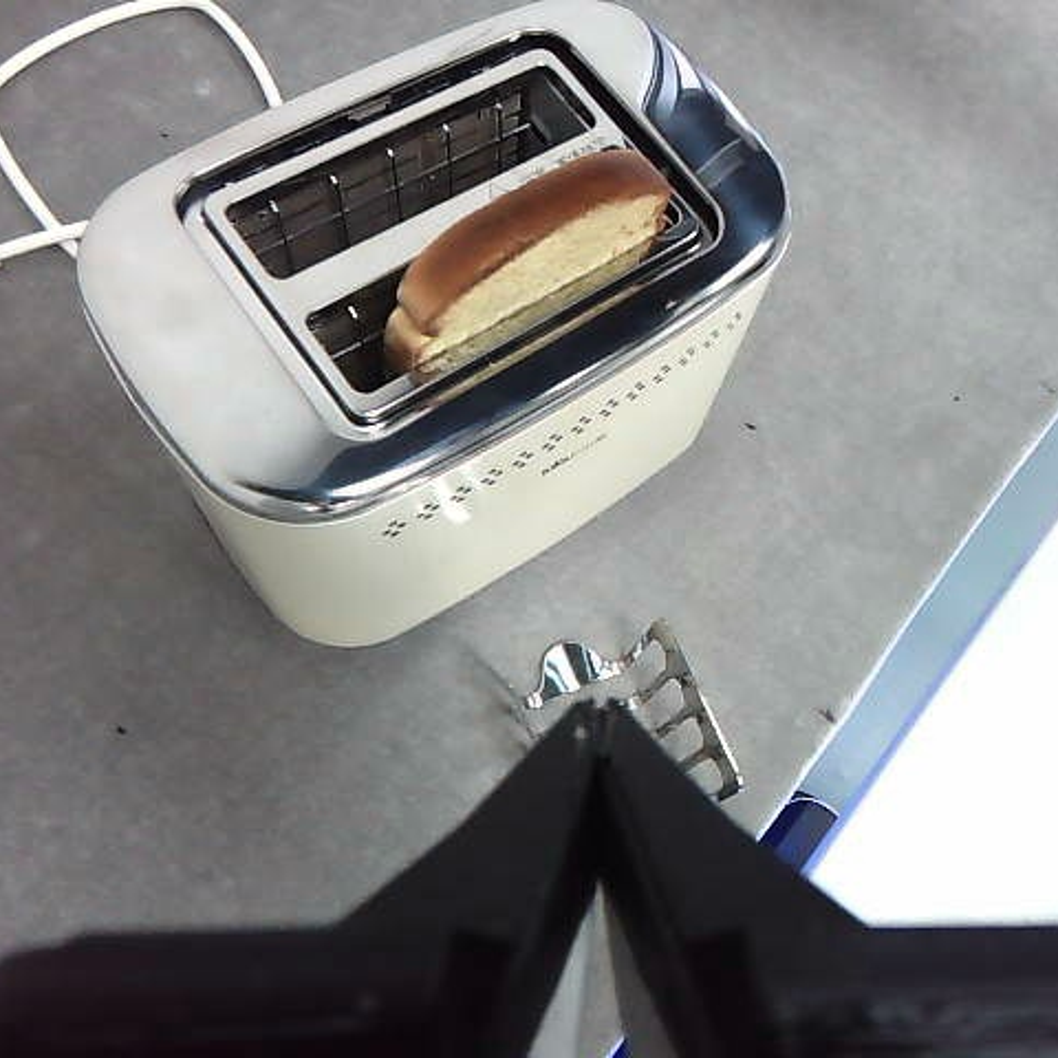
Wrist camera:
Estimate the physical length of the bread from the picture.
A: 2.5 in
B: 4.1 in
B

